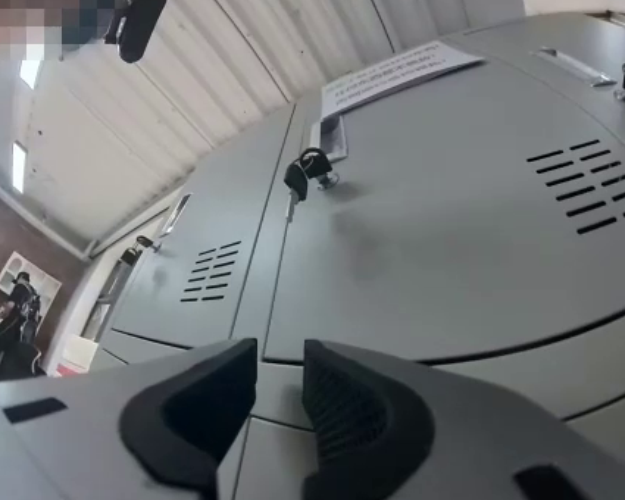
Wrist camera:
Of pixel (262, 399) and pixel (446, 396), the lower depth value goes to pixel (446, 396).
The camera's distance to pixel (416, 191) is greater than its distance to pixel (443, 331) by 4.7 centimetres.
In the real scene, pixel (450, 281) and pixel (384, 225) are separated by 5.2 centimetres, point to point.
Along the camera's viewing axis, pixel (450, 281) is 10.2 centimetres out.
Going straight from pixel (158, 63) to pixel (262, 399) covers 187.2 centimetres.
